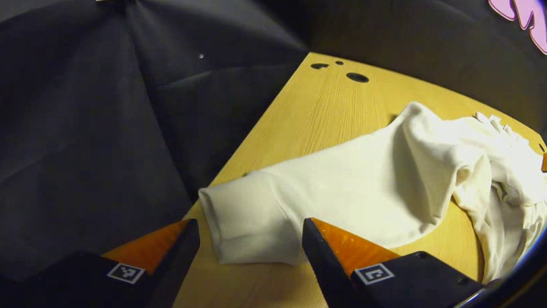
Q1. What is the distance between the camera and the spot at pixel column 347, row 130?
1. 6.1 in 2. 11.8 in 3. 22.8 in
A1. 2

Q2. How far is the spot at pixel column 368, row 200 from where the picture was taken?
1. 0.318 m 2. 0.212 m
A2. 2

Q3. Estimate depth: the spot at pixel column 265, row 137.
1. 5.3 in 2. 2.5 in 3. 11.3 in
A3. 3

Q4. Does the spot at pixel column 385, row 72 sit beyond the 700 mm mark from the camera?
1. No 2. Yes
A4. 1

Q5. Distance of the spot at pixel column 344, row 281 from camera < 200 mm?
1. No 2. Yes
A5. 2

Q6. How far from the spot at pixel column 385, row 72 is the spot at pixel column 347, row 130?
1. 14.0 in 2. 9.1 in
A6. 1

